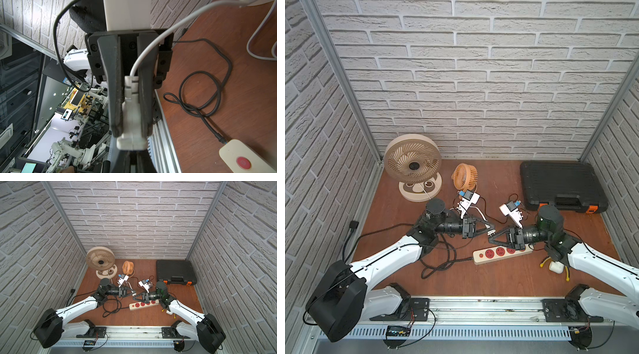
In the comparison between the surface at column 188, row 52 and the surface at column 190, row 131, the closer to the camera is the surface at column 190, row 131.
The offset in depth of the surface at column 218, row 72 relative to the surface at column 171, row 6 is -23.3 centimeters.
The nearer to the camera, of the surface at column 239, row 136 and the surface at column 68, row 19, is the surface at column 239, row 136.
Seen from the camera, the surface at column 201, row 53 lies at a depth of 35.6 centimeters.
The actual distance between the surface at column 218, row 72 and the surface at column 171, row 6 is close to 42.5 centimeters.
